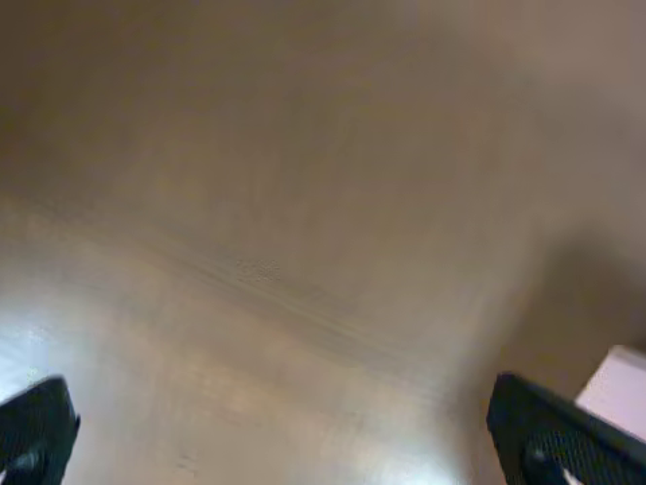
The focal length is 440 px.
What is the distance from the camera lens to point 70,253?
0.344 metres

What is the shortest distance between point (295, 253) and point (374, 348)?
0.100 m

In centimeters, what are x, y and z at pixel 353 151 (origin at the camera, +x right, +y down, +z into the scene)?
(2.3, -7.2, 35.1)

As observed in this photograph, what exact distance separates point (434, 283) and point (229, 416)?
0.656ft

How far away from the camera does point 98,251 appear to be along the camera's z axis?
345 mm

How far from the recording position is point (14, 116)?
0.338 meters

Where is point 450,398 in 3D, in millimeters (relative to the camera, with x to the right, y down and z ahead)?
(103, 126, 363)

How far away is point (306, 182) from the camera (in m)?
0.350

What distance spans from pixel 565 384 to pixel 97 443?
0.390m

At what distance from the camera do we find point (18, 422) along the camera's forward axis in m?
0.071

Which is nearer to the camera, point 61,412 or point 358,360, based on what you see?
point 61,412

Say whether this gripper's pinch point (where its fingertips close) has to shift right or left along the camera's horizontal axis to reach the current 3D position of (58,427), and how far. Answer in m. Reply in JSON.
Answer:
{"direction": "left", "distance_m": 0.045}

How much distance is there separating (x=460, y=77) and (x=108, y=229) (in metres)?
0.308

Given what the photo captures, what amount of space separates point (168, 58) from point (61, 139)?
110mm

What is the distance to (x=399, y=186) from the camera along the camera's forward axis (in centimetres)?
35.4

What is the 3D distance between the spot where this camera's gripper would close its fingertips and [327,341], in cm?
26.6

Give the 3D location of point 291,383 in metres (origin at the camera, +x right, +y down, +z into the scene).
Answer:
(-0.026, 0.115, 0.356)

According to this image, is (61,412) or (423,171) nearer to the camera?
(61,412)

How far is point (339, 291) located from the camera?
35.5 cm

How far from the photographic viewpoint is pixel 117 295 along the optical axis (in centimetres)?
34.7

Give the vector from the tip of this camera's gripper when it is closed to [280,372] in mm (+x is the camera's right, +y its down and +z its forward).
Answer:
(-26, 72, 261)

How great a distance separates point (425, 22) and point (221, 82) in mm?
168

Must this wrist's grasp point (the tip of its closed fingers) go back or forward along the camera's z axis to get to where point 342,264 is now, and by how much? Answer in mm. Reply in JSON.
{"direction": "forward", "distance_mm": 260}

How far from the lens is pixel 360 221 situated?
1.160 feet
